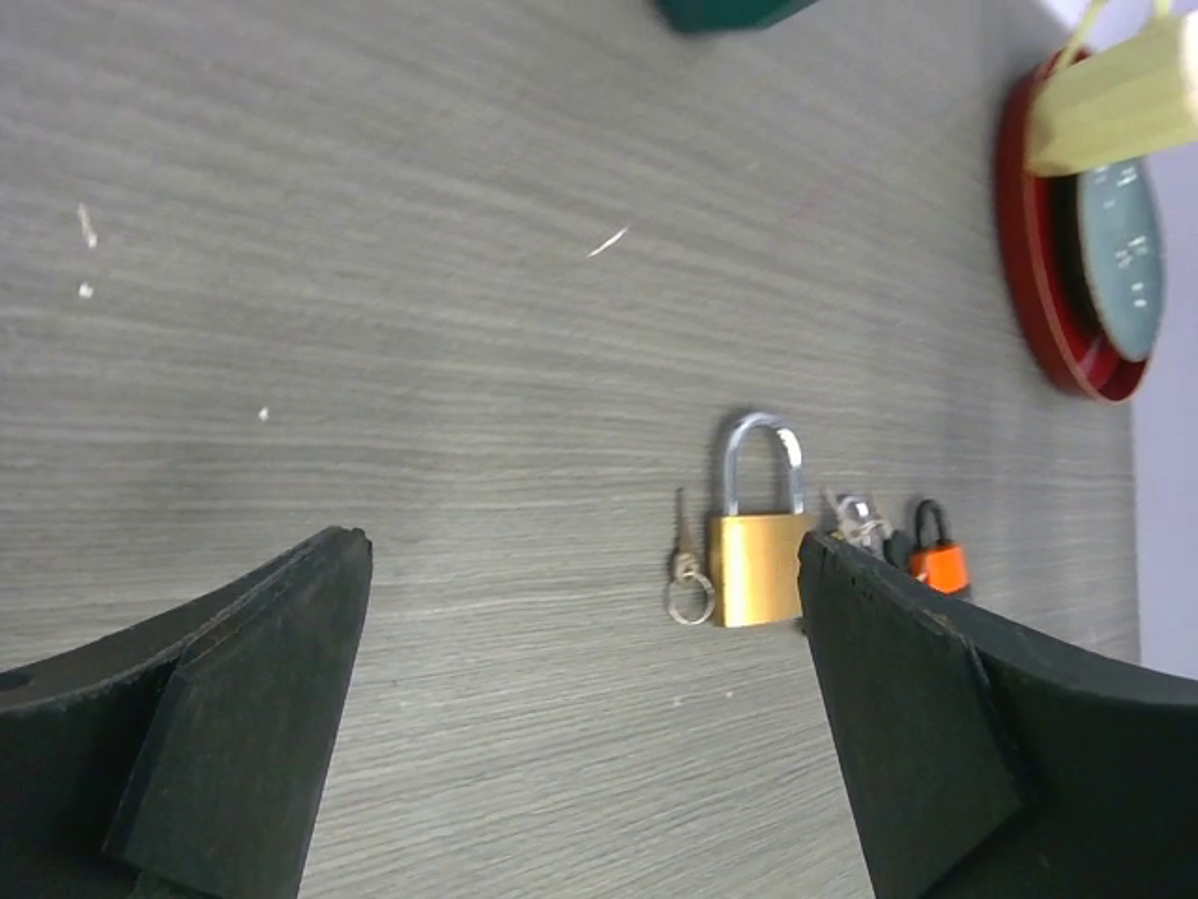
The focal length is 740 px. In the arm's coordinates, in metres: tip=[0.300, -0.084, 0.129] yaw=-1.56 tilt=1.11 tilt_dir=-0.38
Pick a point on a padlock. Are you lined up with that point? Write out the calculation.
Padlock: pixel (751, 547)
Spot straight below the gripper: (369, 536)
Gap right in the image ≈ 0.172 m
Gap up in the image ≈ -0.006 m
Image right, in the arm's axes = (cos(yaw), sin(yaw)) = (cos(-1.56), sin(-1.56)) = (0.011, -1.000)
Image up, in the arm's axes = (-sin(yaw), cos(yaw)) = (1.000, 0.011)
Move = gap right · image right + gap up · image up = 0.172 · (0.011, -1.000) + (-0.006) · (1.000, 0.011) = (-0.004, -0.172) m
Target = tip + move = (0.300, -0.084) + (-0.004, -0.172) = (0.296, -0.256) m
Distance to move = √((-0.004)² + (-0.172)²) = 0.172 m
Lined up (within 0.02 m)? 0.172 ≥ 0.02, so no
